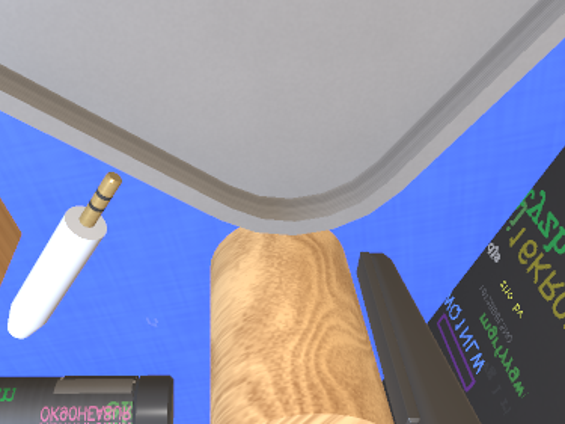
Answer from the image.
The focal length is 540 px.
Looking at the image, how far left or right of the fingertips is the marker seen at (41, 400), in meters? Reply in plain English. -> The horizontal offset in the image from the tool tip to the marker seen at (41, 400) is 0.037 m to the left.
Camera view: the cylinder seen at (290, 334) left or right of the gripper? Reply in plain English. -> The lateral correction needed for the cylinder seen at (290, 334) is to the right.
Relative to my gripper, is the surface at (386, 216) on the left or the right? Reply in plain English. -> Measured against the claw, the surface at (386, 216) lies right.
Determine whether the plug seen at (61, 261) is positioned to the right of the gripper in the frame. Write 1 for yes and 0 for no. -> 0
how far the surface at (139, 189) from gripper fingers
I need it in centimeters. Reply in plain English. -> The distance from the fingertips to the surface at (139, 189) is 2.2 cm.
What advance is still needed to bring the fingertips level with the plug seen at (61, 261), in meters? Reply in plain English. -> In the pointing direction, the distance still to close between the jaws and the plug seen at (61, 261) is 0.011 m.
